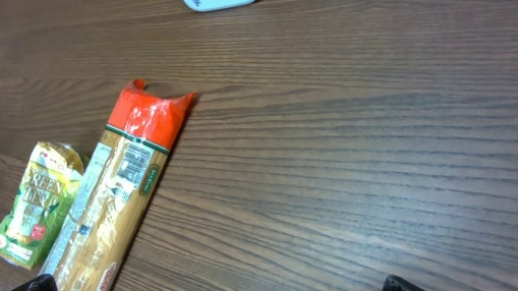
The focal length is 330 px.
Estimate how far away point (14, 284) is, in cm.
40.1
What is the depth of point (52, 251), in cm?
33.9
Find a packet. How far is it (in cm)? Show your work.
Pixel: (22, 239)
Edges: (11, 263), (67, 145)
Span in the image = √((67 − 11)² + (263 − 145)²) = 131 px
Actual span ≈ 13.9 cm
Distance = focal length × actual span / span in the image = 330 × 13.9 / 131 = 35.0 cm
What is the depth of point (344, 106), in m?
0.285
